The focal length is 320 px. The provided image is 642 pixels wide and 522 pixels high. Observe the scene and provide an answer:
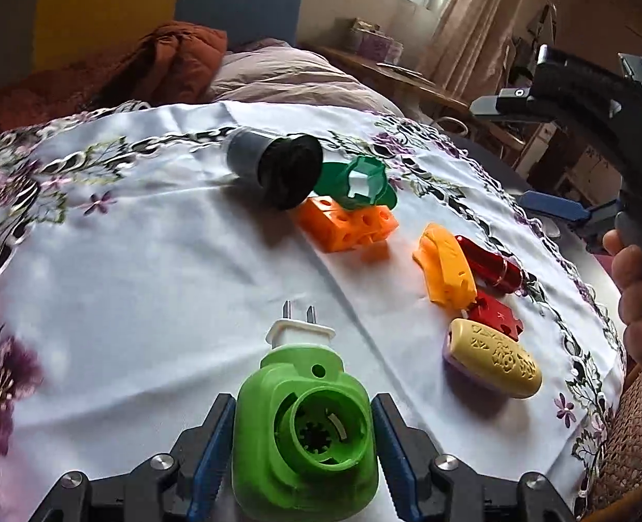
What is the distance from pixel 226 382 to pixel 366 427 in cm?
6.6

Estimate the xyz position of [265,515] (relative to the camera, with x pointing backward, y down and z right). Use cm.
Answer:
(-7.1, 7.4, -1.6)

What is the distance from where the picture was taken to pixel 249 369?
13.5 centimetres

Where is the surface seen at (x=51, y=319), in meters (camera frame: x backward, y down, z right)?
(-0.115, 0.022, -0.134)

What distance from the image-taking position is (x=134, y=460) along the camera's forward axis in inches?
3.48

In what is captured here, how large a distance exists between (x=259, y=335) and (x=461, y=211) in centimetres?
28.2

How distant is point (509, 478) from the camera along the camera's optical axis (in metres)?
0.123

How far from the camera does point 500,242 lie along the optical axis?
0.321 metres

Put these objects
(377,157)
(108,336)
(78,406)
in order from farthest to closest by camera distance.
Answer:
(377,157), (108,336), (78,406)

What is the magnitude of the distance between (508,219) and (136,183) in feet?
1.403

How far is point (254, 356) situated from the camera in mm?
140

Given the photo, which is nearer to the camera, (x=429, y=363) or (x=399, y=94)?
(x=429, y=363)

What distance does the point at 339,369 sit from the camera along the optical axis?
0.108m

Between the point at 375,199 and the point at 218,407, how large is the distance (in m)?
0.164

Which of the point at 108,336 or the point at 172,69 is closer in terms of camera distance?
the point at 108,336

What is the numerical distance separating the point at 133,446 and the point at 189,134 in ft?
0.915

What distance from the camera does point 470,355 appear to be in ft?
0.514

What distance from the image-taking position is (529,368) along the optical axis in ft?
0.497

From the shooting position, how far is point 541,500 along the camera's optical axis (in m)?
0.046

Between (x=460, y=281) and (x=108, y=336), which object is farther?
(x=460, y=281)

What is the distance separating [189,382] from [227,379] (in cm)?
1.7

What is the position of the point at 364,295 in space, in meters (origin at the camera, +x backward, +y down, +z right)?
(-0.192, 0.020, 0.026)

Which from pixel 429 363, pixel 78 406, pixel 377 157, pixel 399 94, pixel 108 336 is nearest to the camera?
pixel 78 406
